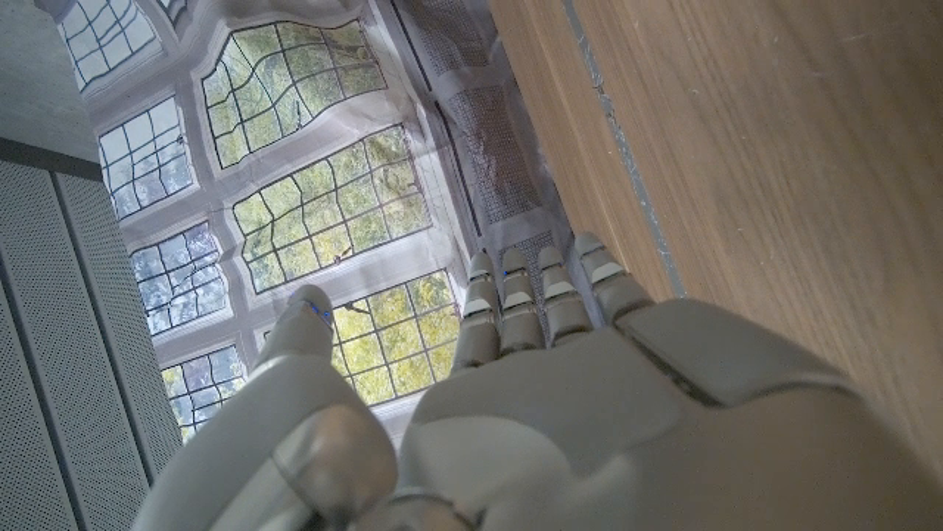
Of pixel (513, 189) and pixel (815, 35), pixel (513, 189) is higher.
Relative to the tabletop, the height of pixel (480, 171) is 113 millimetres.
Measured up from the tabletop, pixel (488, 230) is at 134 millimetres.
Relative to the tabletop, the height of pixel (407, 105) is 187 millimetres.
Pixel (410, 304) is 291 millimetres above the tabletop.
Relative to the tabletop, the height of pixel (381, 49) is 198 millimetres.
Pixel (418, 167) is 203 millimetres above the tabletop.
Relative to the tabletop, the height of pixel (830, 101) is 0 millimetres.
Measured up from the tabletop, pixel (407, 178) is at 225 millimetres.
